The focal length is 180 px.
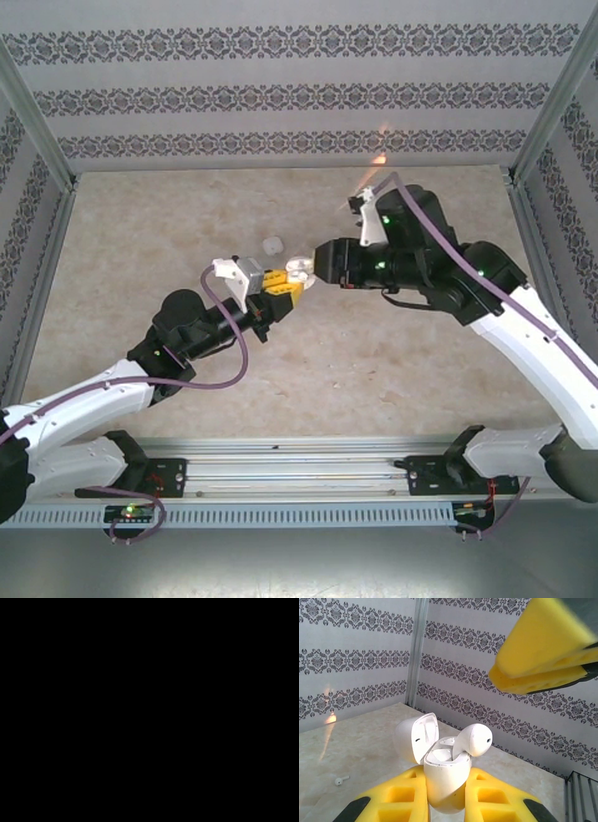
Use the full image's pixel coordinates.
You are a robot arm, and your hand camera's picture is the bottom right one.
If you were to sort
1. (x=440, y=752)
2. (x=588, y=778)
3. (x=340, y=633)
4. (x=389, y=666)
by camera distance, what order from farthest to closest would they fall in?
(x=389, y=666)
(x=588, y=778)
(x=340, y=633)
(x=440, y=752)

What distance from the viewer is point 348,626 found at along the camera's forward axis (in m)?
0.56

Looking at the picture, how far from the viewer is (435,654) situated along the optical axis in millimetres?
787

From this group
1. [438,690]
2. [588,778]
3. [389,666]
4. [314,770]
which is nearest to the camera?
[314,770]

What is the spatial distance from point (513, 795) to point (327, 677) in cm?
64.3

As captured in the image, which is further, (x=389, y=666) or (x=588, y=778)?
(x=389, y=666)

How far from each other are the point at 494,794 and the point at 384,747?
1.727 feet

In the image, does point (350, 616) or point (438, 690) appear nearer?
point (350, 616)

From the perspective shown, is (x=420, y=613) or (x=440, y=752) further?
(x=420, y=613)

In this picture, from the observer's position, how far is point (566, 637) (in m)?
0.08

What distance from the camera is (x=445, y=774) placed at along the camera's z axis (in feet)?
0.24

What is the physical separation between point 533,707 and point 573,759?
21.3 centimetres

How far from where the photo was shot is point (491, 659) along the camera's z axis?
2.192 feet

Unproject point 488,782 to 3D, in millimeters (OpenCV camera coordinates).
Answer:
(17, 28, 73)

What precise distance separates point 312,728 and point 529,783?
68.0 centimetres

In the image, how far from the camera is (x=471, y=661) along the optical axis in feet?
2.33

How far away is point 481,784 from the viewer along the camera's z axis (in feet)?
0.23

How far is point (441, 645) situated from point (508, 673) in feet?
2.34

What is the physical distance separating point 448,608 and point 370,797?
77.1 centimetres

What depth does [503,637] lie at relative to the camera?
2.059 ft

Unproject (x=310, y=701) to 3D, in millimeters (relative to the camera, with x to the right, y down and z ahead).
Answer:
(-403, -30, 543)

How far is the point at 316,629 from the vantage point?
492 mm

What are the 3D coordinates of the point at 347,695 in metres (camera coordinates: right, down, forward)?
(-0.341, -0.057, 0.639)
